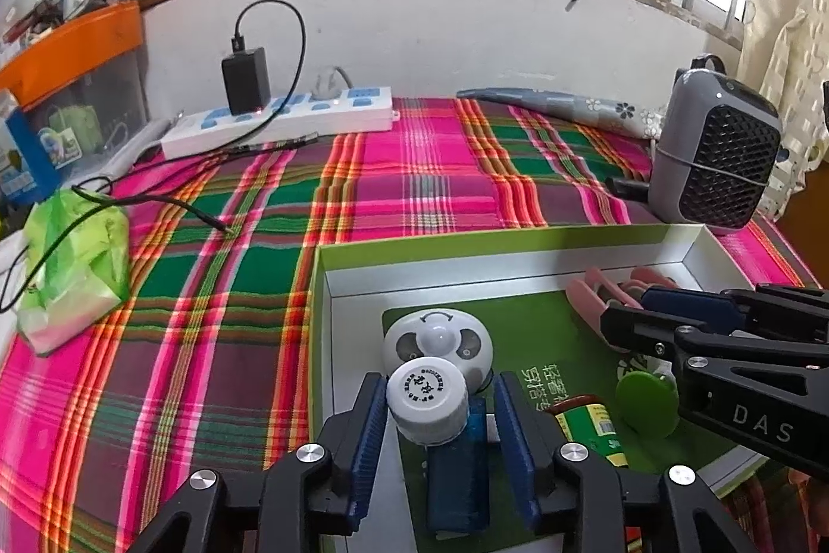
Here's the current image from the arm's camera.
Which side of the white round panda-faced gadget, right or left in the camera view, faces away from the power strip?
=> right
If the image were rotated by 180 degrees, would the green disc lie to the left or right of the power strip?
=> left
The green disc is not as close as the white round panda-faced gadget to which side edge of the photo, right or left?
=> left
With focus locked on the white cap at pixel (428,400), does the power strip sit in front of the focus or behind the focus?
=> behind the focus
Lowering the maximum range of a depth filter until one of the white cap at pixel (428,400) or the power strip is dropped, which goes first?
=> the power strip
